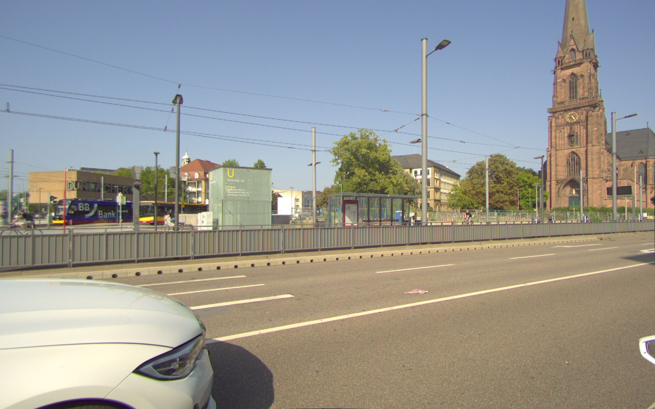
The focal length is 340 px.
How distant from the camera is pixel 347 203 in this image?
83.5ft

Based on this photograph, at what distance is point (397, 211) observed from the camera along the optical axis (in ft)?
93.2

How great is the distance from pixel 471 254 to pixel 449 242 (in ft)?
10.5

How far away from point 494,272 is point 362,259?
4067 mm

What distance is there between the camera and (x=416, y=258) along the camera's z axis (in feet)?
37.3

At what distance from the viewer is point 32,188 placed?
52.1m

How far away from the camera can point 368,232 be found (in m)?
13.3

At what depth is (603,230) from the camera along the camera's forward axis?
944 inches

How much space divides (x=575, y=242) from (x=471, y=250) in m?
7.57

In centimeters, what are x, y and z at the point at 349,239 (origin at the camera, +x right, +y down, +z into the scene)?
(75, 120, 1277)

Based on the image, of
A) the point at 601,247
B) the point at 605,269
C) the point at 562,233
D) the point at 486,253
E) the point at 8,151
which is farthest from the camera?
the point at 8,151

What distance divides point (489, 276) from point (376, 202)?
64.6 feet

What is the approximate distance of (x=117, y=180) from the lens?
2274 inches

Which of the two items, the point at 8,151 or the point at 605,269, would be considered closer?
the point at 605,269

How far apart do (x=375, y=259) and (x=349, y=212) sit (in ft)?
48.3

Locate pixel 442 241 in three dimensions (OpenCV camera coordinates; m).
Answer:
(5.13, 1.51, 15.28)

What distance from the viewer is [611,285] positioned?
6757 mm

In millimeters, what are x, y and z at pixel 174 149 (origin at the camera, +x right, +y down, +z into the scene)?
(-4558, -1604, 9816)

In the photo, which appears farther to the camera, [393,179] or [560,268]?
[393,179]

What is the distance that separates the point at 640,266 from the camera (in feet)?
29.5

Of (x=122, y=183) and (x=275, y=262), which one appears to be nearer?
(x=275, y=262)

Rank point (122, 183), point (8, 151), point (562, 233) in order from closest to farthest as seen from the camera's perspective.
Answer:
point (562, 233), point (8, 151), point (122, 183)

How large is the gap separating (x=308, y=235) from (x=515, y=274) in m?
6.52
